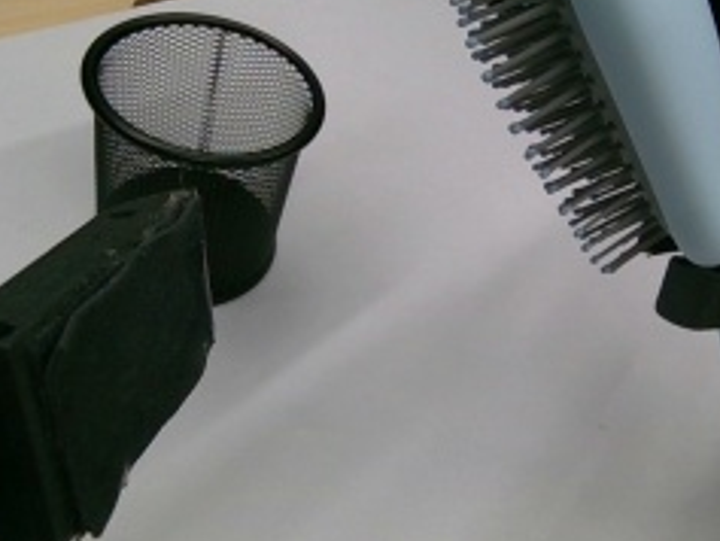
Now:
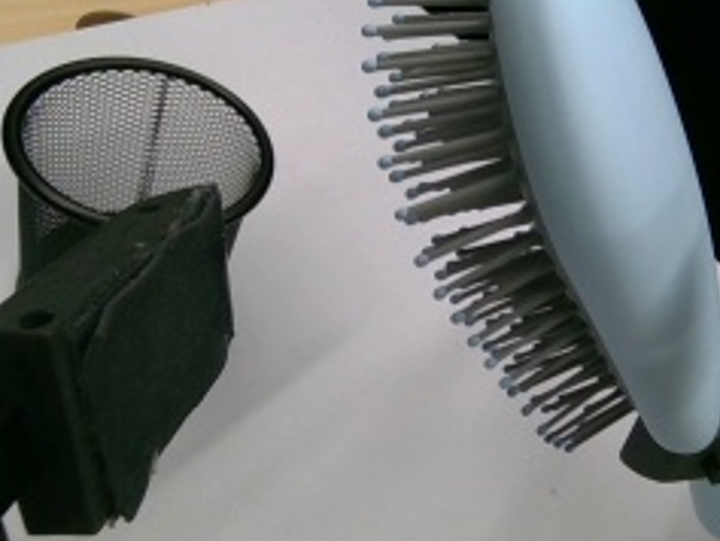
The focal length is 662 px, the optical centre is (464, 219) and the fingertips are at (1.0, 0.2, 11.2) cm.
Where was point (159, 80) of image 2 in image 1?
[216, 34]
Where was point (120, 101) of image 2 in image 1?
[181, 55]
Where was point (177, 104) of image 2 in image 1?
[233, 58]
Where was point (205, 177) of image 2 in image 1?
[262, 119]
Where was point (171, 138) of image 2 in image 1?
[229, 86]
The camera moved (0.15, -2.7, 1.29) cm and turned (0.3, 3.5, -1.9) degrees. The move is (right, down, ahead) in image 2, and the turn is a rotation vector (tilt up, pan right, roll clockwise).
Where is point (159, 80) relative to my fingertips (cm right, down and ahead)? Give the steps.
In image 1: (216, 34)
Lens distortion: small
Without the rotation = (216, 34) rotated by (-0.3, -3.5, 1.9) degrees = (176, 24)
Parallax in y = 24 - 80 = -56 px
Pixels from centre = 24 - 219 = -195 px
Depth = (focal length * move down - pixels from centre * move ahead) / parallax = (662 * (-2.7) - (-195) * 1.29) / (-56) = (-1787.4 - (-251.55)) / (-56) = -1535.85 / (-56) = 27.4 cm
Right of the camera = (x - centre x) * depth / focal length = (159 - 464) * 27.4 / 662 = -12.6 cm
Down from the camera = (y - centre y) * depth / focal length = (80 - 219) * 27.4 / 662 = -5.8 cm
Offset = (right, down, depth) - fingertips = (-12.6, -5.8, 27.4) - (1.0, 0.2, 11.2) = (-13.6, -6.0, 16.2) cm
If I closed now, would that point be between the fingertips? no
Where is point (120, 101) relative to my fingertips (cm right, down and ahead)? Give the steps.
In image 1: (181, 55)
Lens distortion: small
Without the rotation = (181, 55) rotated by (-0.3, -3.5, 1.9) degrees = (138, 44)
Parallax in y = 44 - 101 = -57 px
Pixels from centre = 44 - 219 = -175 px
Depth = (focal length * move down - pixels from centre * move ahead) / parallax = (662 * (-2.7) - (-175) * 1.29) / (-57) = (-1787.4 - (-225.75)) / (-57) = -1561.65 / (-57) = 27.4 cm
Right of the camera ~ -14.4 cm
Down from the camera ~ -4.9 cm
Offset = (right, down, depth) - fingertips = (-14.4, -4.9, 27.4) - (1.0, 0.2, 11.2) = (-15.4, -5.1, 16.2) cm
If I closed now, would that point be between the fingertips? no
